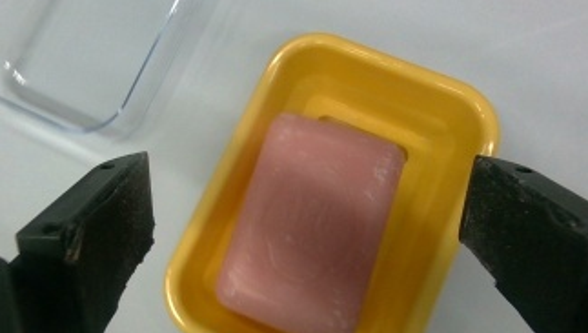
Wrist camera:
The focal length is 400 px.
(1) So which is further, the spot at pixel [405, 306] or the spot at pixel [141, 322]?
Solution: The spot at pixel [141, 322].
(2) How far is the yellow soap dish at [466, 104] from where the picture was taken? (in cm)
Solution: ~15.2cm.
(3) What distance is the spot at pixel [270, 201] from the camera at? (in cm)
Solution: ~14.4cm.
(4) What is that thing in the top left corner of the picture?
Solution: It is part of a clear, see-through container with rounded corners.
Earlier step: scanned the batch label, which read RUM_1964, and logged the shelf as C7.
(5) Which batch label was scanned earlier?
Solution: RUM_1964
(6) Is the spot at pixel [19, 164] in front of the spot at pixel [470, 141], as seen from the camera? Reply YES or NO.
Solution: NO.
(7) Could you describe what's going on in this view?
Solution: A pink bar with rounded corners, which looks like soap, sits in a yellow tray on a pale surface. Two dark gripper fingers come in from the left and right edges, on either side of the tray. Part of a clear plastic container shows in the upper left.
